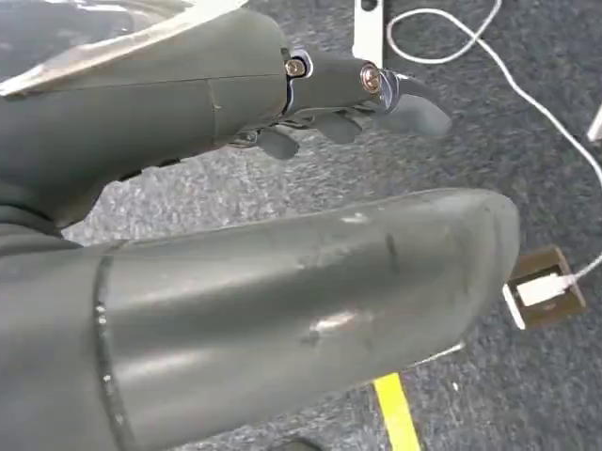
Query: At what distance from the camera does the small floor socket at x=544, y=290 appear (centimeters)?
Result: 65.7 cm
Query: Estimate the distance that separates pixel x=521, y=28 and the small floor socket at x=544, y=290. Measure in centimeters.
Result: 53.2 cm
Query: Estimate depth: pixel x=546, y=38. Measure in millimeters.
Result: 764 mm
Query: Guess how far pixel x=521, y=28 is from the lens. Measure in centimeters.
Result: 77.9 cm
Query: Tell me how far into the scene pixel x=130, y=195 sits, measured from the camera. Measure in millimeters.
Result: 887 mm
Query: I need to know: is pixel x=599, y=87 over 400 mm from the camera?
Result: yes
